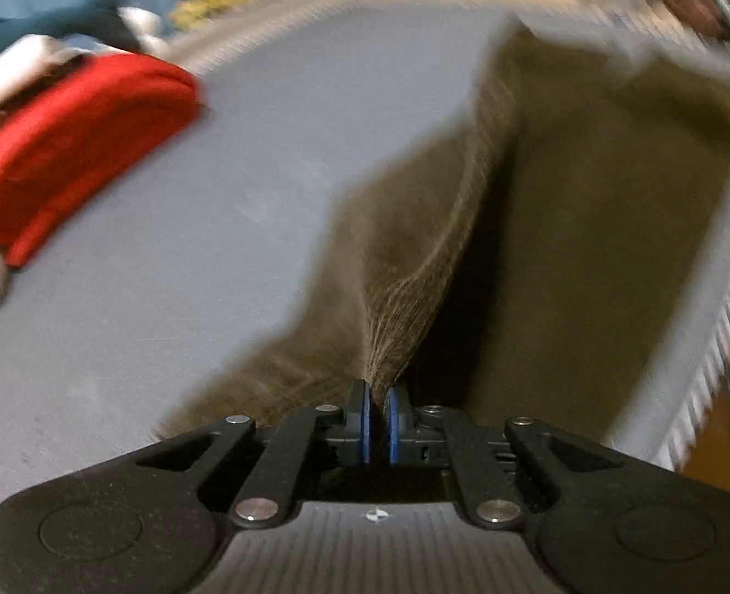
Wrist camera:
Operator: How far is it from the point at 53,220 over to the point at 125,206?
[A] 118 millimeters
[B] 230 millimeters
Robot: B
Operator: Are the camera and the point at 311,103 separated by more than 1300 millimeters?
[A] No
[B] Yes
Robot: A
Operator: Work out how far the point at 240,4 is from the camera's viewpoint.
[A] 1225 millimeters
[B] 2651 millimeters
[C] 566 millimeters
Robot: A
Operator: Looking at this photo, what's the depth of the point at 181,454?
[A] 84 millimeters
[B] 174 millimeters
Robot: A
